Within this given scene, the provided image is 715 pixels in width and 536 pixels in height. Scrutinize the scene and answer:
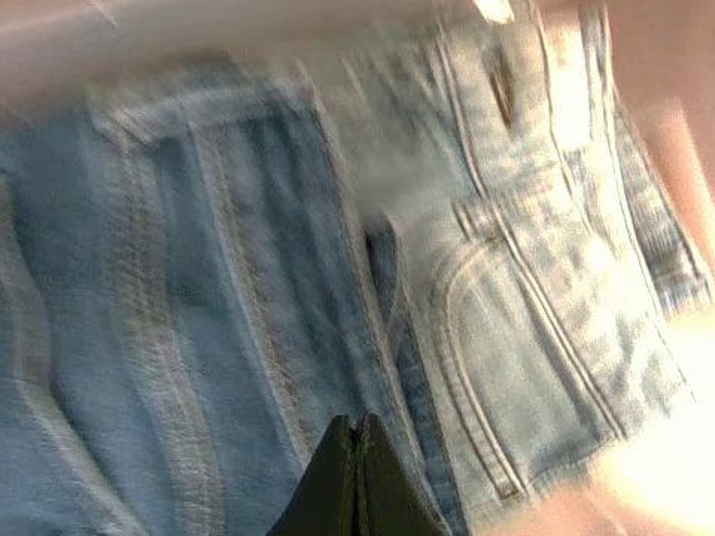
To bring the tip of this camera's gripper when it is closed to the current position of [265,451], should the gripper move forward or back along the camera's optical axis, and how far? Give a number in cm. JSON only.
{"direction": "forward", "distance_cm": 9.4}

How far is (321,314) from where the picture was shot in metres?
0.191

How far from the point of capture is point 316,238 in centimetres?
19.1

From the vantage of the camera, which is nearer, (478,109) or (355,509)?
(355,509)

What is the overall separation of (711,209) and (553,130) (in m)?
0.080

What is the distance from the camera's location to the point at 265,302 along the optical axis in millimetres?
190

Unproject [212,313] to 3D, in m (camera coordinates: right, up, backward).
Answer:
(-0.057, -0.018, -0.189)

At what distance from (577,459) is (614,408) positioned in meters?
0.027

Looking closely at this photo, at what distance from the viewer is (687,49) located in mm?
209

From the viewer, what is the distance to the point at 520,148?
0.207m

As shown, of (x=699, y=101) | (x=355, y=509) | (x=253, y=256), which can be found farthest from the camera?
(x=699, y=101)

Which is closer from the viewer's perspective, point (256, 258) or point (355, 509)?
point (355, 509)

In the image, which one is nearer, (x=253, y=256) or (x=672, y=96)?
(x=253, y=256)

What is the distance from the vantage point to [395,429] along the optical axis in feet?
0.626

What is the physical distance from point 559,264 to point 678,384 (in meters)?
0.076

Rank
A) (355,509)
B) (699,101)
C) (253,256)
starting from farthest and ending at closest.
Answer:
(699,101) → (253,256) → (355,509)

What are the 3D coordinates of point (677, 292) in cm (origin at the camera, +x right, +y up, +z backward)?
(14.2, -1.1, -21.2)

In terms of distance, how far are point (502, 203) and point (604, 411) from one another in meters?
0.101

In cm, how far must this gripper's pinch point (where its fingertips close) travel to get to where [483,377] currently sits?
12.3

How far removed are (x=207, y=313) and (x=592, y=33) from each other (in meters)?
0.202

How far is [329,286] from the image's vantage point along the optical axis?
191mm

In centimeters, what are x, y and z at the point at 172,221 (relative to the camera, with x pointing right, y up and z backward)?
(-7.2, 1.8, -18.8)

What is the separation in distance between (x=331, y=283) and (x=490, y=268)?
0.070 m

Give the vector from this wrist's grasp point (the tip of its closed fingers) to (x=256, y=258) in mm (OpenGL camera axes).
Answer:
(-39, 38, -95)

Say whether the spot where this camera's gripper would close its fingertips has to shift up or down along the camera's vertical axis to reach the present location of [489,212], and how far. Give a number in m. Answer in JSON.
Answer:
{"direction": "up", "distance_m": 0.058}

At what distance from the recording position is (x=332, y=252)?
191 millimetres

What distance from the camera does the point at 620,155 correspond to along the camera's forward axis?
0.211 meters
